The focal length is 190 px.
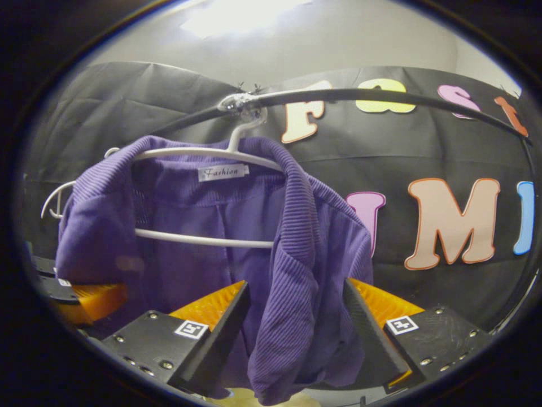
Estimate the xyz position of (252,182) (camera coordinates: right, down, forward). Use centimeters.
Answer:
(-1.9, -2.4, 17.8)

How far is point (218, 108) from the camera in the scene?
193 millimetres

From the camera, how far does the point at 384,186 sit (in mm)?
469

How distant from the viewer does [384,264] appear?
1.484 ft

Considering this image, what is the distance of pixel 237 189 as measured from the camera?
0.571 feet

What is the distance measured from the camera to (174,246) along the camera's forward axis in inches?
5.73

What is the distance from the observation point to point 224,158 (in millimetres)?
174

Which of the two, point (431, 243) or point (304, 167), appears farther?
point (304, 167)

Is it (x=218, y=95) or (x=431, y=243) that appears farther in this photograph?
(x=218, y=95)

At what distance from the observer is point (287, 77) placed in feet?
2.792

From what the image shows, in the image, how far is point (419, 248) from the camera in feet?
1.248

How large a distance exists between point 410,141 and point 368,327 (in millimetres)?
625

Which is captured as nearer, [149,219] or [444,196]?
[149,219]

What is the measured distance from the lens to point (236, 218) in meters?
0.166

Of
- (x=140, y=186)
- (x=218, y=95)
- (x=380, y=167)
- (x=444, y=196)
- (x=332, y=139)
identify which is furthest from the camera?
(x=218, y=95)

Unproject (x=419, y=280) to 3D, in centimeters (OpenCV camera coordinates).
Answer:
(45.4, 27.3, 36.6)

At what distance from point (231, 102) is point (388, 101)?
0.183 metres

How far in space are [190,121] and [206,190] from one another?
0.466 ft

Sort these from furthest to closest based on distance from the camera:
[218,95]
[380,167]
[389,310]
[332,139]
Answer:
[218,95], [332,139], [380,167], [389,310]

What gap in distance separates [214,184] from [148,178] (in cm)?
6.8

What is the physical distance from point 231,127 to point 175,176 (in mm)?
807

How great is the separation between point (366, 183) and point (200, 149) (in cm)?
50.7

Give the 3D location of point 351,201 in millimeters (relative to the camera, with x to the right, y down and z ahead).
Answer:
(254, -8, 529)
